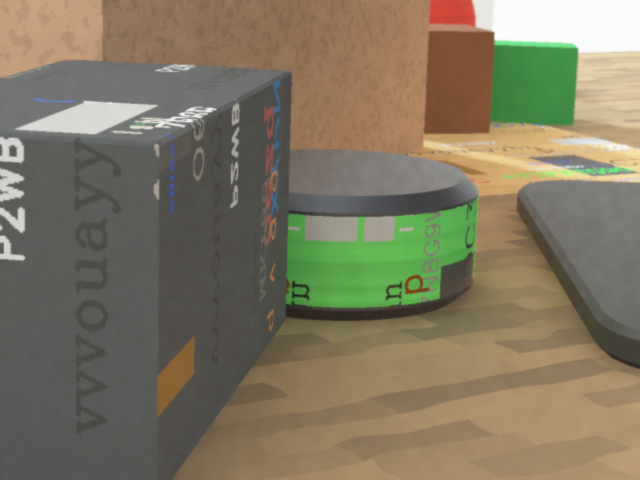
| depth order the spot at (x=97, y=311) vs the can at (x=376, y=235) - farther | the can at (x=376, y=235) |
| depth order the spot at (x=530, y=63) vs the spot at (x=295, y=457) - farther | the spot at (x=530, y=63) |
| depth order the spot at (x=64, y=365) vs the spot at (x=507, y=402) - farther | the spot at (x=507, y=402) |
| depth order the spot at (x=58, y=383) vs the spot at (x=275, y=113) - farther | the spot at (x=275, y=113) |
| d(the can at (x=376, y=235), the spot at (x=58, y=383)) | 138 mm |
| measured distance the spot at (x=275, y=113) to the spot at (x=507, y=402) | 91 mm |
